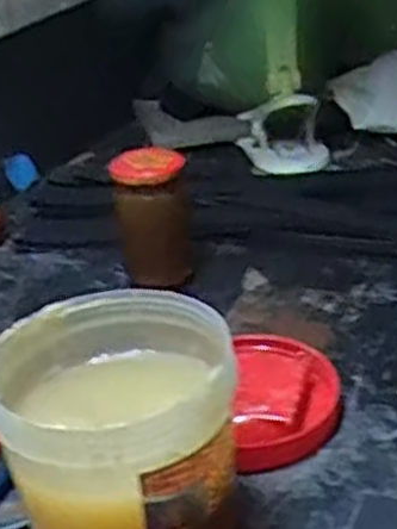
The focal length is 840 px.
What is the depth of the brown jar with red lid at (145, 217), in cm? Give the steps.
Edge pixels: (146, 146), (157, 288)
Real size ≈ 11.9 cm
Size in pixels = √((157 − 146)² + (288 − 146)²) = 142 px
Distance from the camera = focal length × real size / size in pixels = 840 × 11.9 / 142 = 70.4 cm
